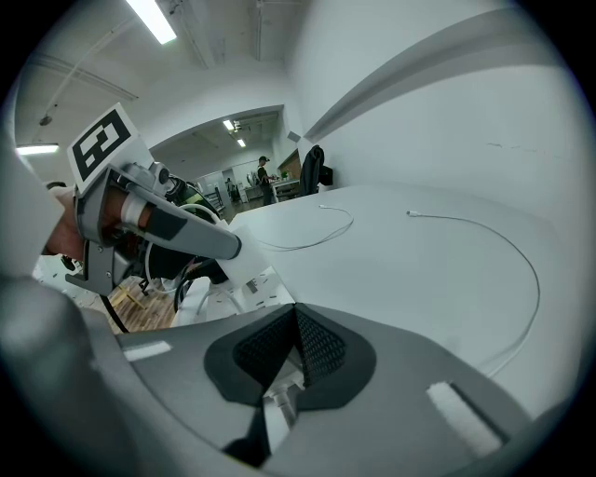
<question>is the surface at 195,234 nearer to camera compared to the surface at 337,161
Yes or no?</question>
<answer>yes</answer>
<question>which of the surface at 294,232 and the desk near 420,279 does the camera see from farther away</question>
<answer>the surface at 294,232</answer>
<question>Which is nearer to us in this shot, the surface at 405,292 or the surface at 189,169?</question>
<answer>the surface at 405,292</answer>
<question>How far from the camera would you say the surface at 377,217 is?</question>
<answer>33.6 centimetres</answer>
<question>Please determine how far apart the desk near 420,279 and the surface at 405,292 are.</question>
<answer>3.1 centimetres</answer>
